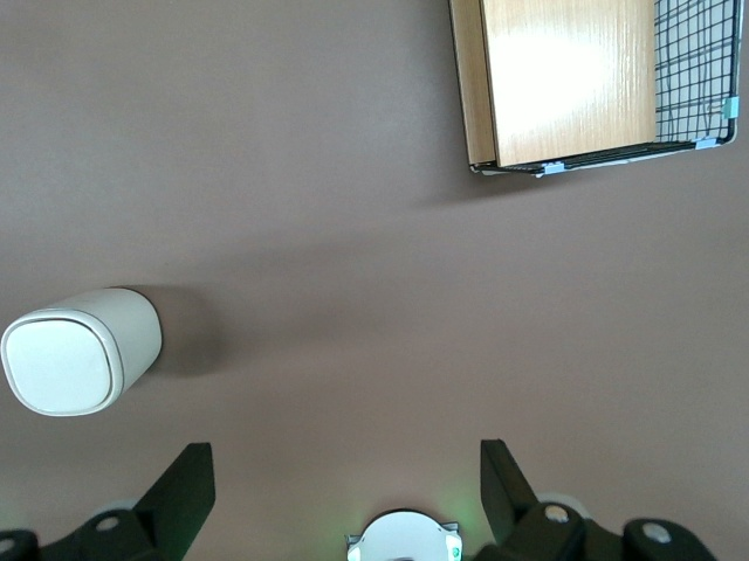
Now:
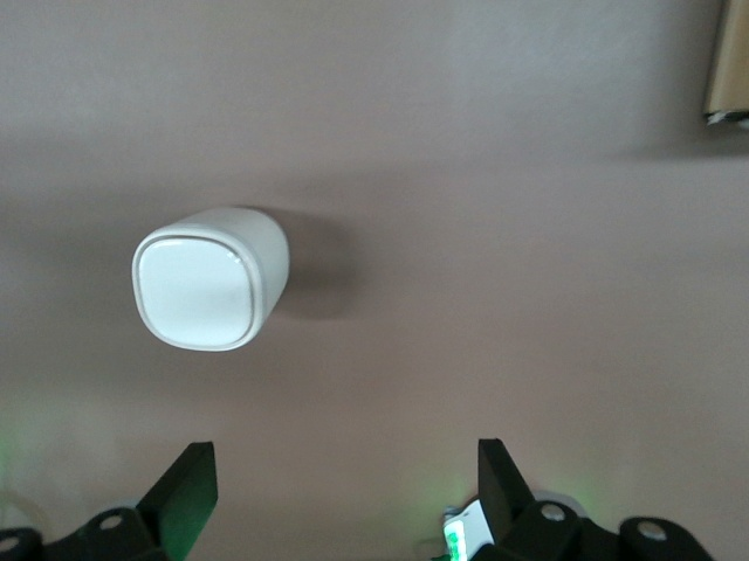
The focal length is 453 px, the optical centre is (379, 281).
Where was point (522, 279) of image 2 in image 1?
[362, 316]
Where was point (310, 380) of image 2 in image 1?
[200, 432]
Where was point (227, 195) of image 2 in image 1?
[100, 279]
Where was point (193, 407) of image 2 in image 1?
[97, 475]
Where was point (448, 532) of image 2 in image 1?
[350, 559]
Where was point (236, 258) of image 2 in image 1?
[90, 332]
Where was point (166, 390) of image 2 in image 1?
[70, 463]
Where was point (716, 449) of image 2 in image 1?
[568, 441]
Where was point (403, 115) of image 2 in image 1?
[233, 195]
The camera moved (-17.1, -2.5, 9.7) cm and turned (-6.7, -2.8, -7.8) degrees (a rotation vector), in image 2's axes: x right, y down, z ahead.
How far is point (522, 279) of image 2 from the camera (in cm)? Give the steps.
Match in image 1: (362, 316)
Lens distortion: small
With the camera's turn undone = (362, 316) rotated by (6.7, 2.8, 7.8) degrees = (383, 262)
Parallax in x = 383 − 522 = -139 px
Pixels from centre = 383 − 379 = 4 px
Depth = (focal length × move right − pixels from centre × move ahead) / parallax = (453 × (-17.1) − 4 × 9.7) / (-139) = (-7746.3 − 38.8) / (-139) = -7785.1 / (-139) = 56.0 cm
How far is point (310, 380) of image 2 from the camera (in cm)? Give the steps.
Match in image 1: (200, 432)
Lens distortion: small
With the camera's turn undone = (200, 432) rotated by (6.7, 2.8, 7.8) degrees = (215, 350)
Parallax in x = 215 − 310 = -95 px
Pixels from centre = 215 − 379 = -164 px
Depth = (focal length × move right − pixels from centre × move ahead) / parallax = (453 × (-17.1) − (-164) × 9.7) / (-95) = (-7746.3 − (-1590.8)) / (-95) = -6155.5 / (-95) = 64.8 cm
